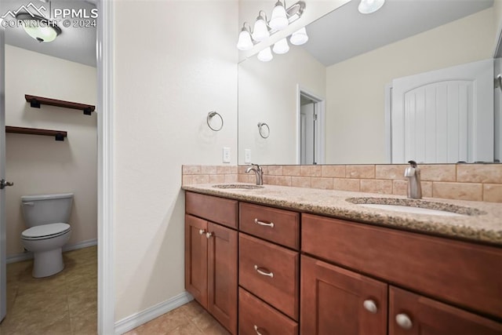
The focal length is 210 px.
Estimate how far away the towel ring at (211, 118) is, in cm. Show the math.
Endpoints: (214, 110), (214, 131)
Actual size ≈ 17.1 cm
Apparent size = 131 - 110 = 21 px
Distance from the camera = focal length · actual size / apparent size = 210 · 17.1 / 21 = 171.0 cm
